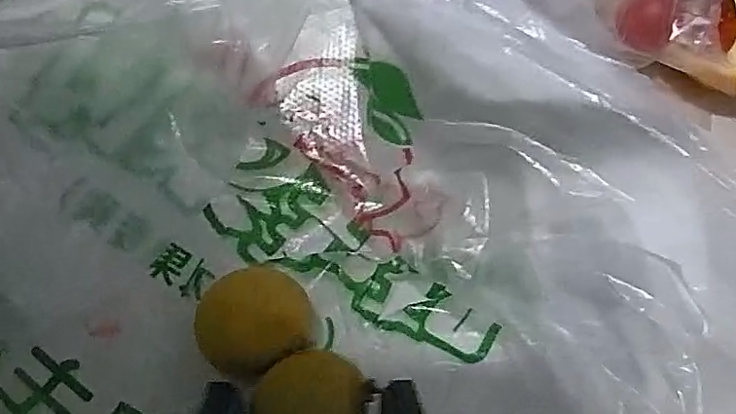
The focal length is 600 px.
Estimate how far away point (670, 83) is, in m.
0.212
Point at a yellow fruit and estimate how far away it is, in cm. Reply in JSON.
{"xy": [255, 313], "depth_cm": 12.6}
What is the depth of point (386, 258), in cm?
15.6
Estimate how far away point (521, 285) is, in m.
0.142
